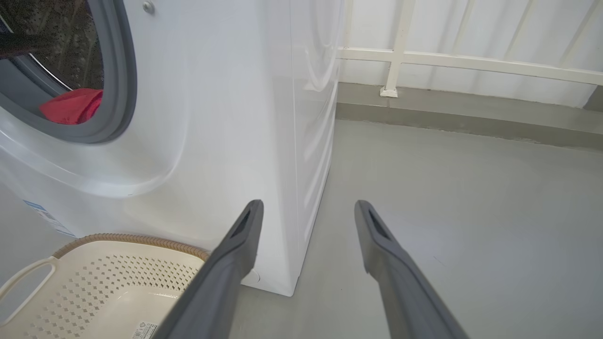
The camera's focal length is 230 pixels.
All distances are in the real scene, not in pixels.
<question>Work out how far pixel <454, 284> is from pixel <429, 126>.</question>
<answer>22.6in.</answer>
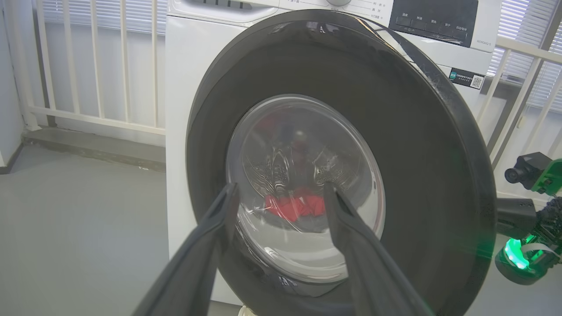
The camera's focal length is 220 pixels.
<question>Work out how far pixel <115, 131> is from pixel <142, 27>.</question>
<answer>26.6in.</answer>
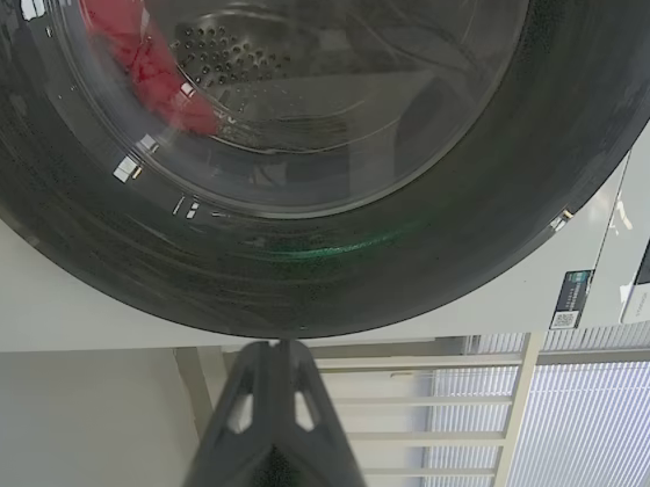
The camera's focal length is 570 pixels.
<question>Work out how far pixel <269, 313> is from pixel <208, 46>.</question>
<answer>8.3in.</answer>
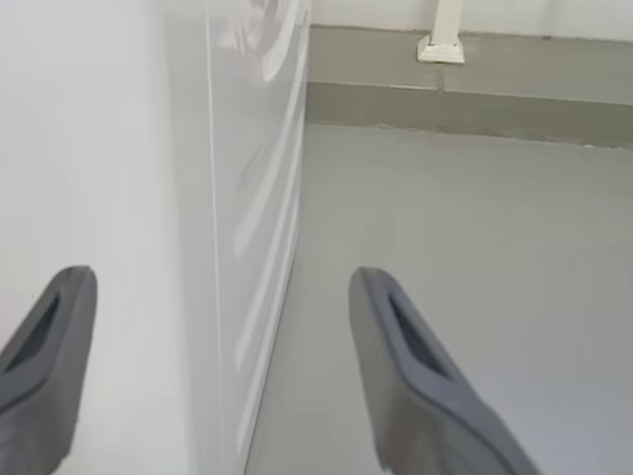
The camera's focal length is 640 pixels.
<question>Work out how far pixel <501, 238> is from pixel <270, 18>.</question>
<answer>19.8in.</answer>
